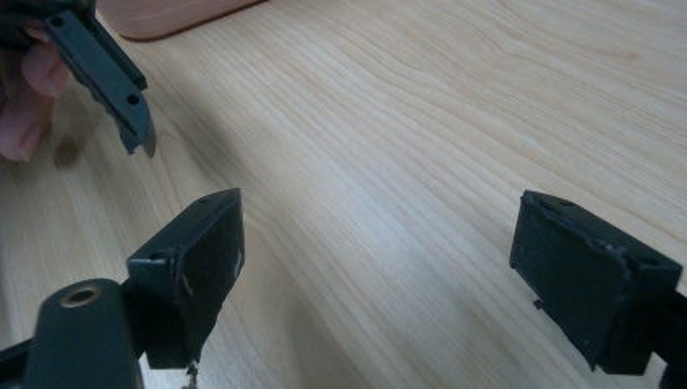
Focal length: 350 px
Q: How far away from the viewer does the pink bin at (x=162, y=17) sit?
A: 21.5 centimeters.
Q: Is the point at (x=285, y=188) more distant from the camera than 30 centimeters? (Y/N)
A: N.
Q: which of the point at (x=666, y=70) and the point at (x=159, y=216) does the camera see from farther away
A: The point at (x=666, y=70).
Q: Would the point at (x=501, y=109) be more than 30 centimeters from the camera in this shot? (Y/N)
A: N.
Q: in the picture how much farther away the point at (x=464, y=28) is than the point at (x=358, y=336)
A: 10.1 centimeters.
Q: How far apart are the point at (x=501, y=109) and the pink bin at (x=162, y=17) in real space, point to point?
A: 20.4 centimeters.
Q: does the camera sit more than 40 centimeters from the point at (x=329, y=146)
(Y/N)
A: N.
